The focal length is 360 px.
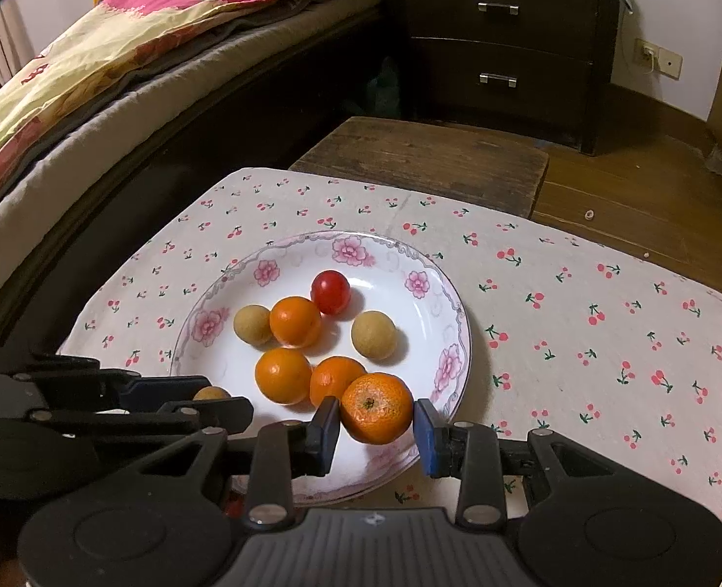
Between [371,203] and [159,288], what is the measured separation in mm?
212

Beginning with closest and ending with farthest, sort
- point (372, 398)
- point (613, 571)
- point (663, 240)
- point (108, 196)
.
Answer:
1. point (613, 571)
2. point (372, 398)
3. point (108, 196)
4. point (663, 240)

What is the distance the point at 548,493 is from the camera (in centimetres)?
5.8

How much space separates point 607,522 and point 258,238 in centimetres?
32.9

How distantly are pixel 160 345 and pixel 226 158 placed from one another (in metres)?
0.322

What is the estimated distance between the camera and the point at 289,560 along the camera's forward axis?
0.043 metres

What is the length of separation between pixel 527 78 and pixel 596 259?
0.715 m

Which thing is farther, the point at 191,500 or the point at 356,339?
the point at 356,339

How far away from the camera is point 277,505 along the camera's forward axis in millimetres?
58

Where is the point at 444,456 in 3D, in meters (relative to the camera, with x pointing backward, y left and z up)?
(-0.093, -0.023, -0.045)

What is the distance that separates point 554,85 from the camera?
0.682 m

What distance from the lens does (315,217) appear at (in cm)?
33.2

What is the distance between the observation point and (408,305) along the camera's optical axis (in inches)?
9.32

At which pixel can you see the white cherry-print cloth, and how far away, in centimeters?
(591, 334), 20.9 centimeters

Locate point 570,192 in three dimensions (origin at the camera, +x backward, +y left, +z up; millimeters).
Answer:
(-701, -466, 236)

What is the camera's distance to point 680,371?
17.4 cm

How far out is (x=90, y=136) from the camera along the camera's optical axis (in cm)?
28.3

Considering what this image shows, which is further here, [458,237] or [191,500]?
[458,237]
